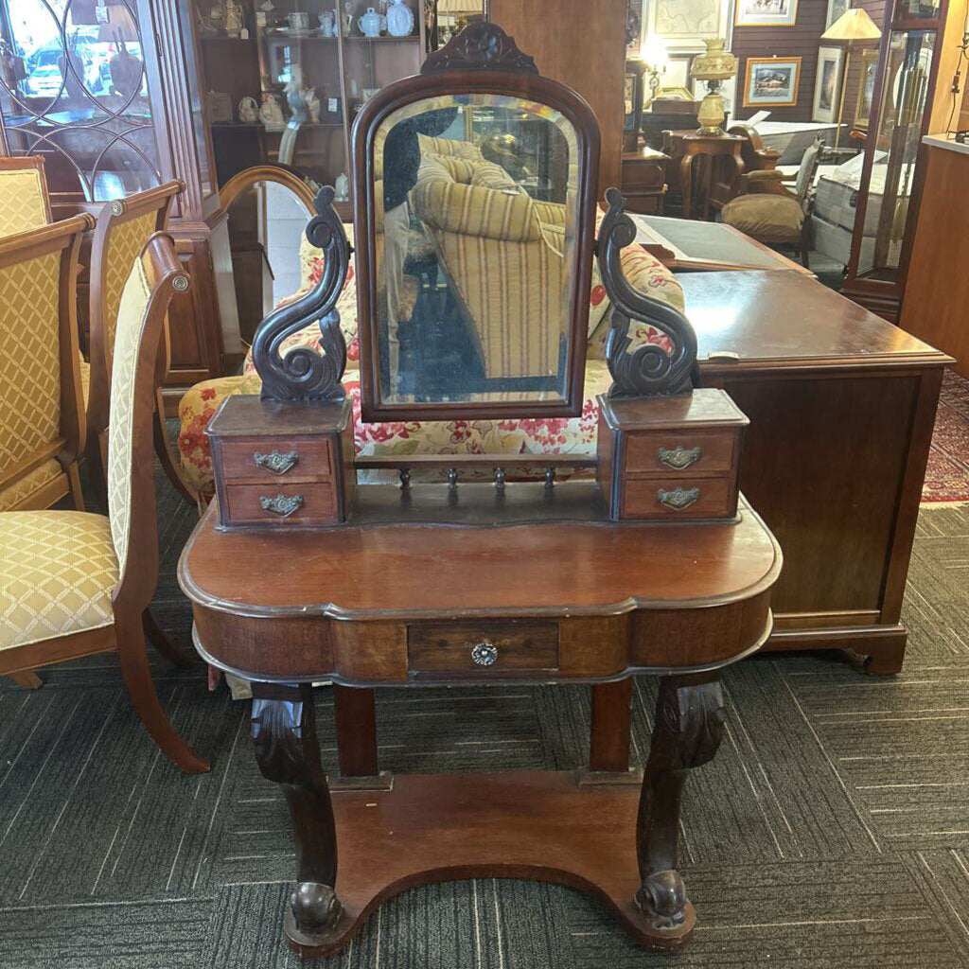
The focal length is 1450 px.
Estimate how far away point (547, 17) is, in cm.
457.1
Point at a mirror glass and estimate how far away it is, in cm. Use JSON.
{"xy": [475, 250], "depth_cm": 269.8}
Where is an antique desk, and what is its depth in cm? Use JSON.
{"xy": [471, 532], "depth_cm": 272.1}
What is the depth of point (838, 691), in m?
3.711
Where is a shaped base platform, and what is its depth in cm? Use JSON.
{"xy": [485, 844], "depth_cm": 308.3}
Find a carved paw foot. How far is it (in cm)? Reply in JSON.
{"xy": [662, 899], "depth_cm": 291.9}
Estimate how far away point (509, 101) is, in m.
2.582
